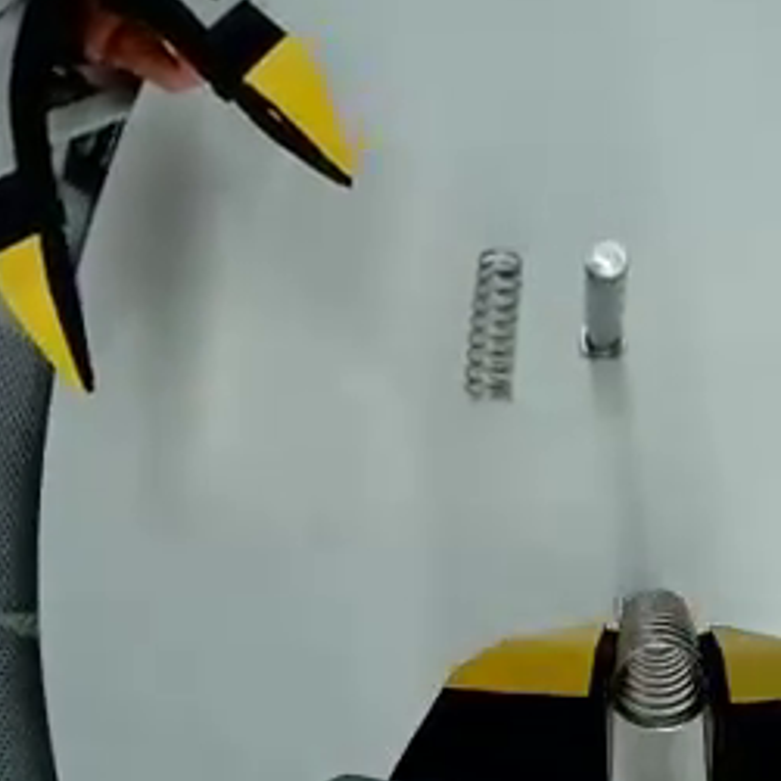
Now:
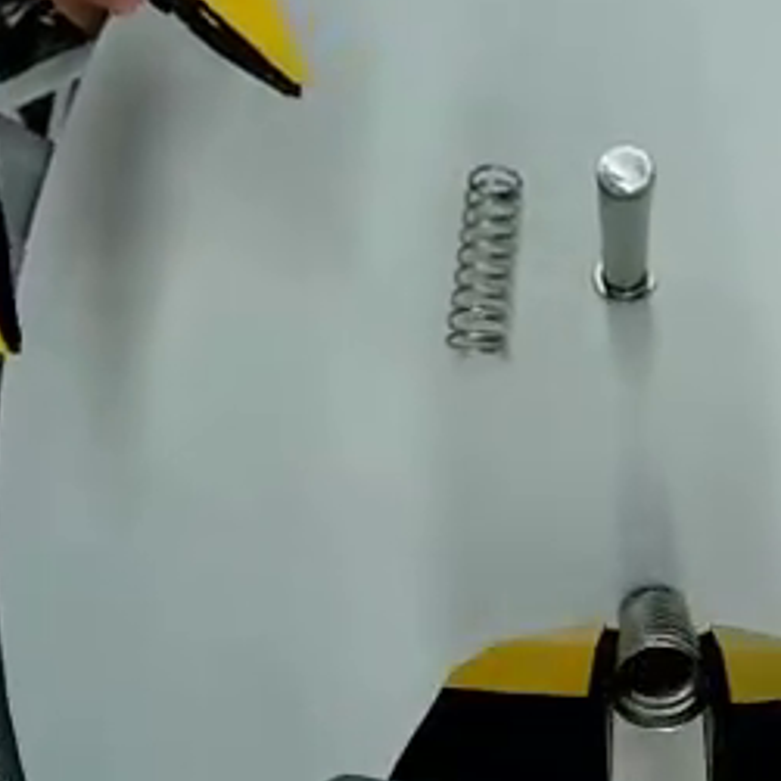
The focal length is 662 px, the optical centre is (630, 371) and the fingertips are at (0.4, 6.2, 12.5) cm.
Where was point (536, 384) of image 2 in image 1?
[534, 425]
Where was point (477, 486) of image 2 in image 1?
[482, 515]
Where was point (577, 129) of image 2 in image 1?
[566, 212]
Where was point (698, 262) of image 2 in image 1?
[674, 320]
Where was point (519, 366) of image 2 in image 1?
[520, 409]
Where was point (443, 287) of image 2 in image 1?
[458, 346]
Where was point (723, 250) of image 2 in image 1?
[686, 315]
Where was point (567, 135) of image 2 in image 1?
[558, 218]
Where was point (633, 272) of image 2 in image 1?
[611, 334]
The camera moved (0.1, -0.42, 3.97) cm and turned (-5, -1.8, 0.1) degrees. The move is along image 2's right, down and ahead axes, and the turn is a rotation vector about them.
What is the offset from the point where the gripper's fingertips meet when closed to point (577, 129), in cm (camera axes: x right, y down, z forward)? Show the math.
Match in image 1: (566, 212)
Lens distortion: too large to triangulate
Depth by eye ≈ 20.4 cm
Right of the camera ≈ -1.7 cm
Down from the camera ≈ -7.8 cm
Offset = (right, down, depth) - fingertips = (-1.7, -7.8, 20.4) - (0.4, 6.2, 12.5) = (-2.1, -14.0, 7.9) cm
If I closed now, would that point be between the fingertips? no
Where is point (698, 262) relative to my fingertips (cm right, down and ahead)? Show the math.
Match in image 1: (674, 320)
Lens distortion: small
With the camera's turn undone = (674, 320) rotated by (5, 1.8, -0.1) degrees = (695, 261)
Parallax in x = 695 - 698 = -3 px, too small to triangulate
Depth by eye ≈ 19.0 cm
Right of the camera = (x - centre x) · depth / focal length = (698 - 630) · 19.0 / 662 = 2.0 cm
Down from the camera = (y - centre y) · depth / focal length = (262 - 371) · 19.0 / 662 = -3.1 cm
Offset = (right, down, depth) - fingertips = (2.0, -3.1, 19.0) - (0.4, 6.2, 12.5) = (1.6, -9.3, 6.5) cm
If I closed now, would that point be between the fingertips? no
